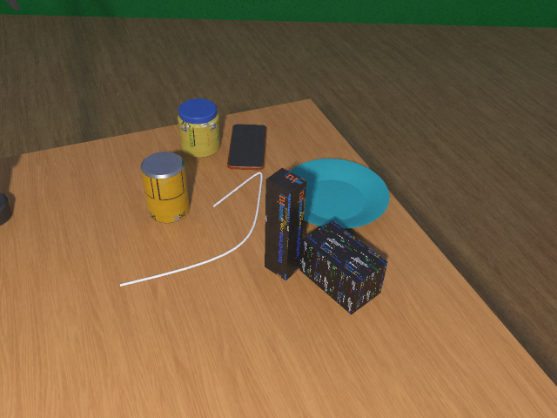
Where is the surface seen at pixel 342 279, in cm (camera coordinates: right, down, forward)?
(9.6, 10.6, 81.8)

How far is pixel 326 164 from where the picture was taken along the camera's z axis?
3.591 ft

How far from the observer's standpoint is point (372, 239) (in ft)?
3.172

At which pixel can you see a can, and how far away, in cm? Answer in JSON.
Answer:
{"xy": [165, 186], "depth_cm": 92.2}

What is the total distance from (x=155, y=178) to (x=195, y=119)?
0.203 m

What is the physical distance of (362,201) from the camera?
1035 mm

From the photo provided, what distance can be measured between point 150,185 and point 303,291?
0.311 meters

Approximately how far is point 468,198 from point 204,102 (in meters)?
1.762

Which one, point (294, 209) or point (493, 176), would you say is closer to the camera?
point (294, 209)

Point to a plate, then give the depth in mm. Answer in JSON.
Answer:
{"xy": [342, 192], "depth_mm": 1053}

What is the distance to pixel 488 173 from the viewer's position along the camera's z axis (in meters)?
2.671

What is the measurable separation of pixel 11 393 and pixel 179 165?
420mm

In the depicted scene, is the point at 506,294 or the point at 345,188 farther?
the point at 506,294

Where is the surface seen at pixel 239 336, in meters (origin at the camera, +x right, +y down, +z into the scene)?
(-0.057, 0.188, 0.808)

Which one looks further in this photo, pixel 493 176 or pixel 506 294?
pixel 493 176

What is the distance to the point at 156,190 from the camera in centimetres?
92.7

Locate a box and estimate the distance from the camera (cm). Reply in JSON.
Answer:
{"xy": [342, 266], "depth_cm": 81.6}

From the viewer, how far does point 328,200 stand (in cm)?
103.4

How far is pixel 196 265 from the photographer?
90.6 cm

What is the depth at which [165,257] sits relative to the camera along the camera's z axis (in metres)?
0.921
